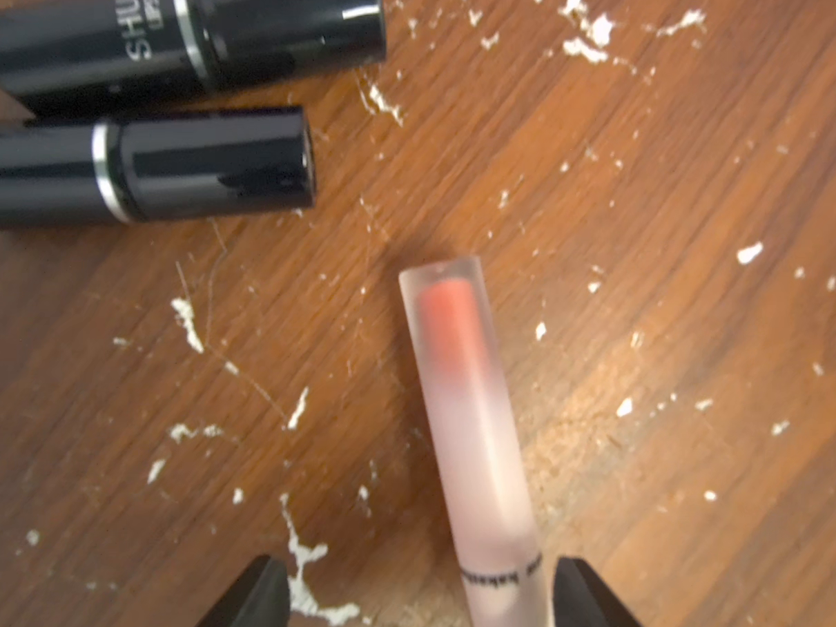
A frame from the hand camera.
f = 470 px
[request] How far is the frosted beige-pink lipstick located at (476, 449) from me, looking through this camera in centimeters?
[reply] 10.0 centimetres from the camera.
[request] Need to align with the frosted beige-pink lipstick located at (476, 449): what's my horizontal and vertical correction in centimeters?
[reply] 1.3 centimetres to the right and 1.7 centimetres up, then it's aligned.
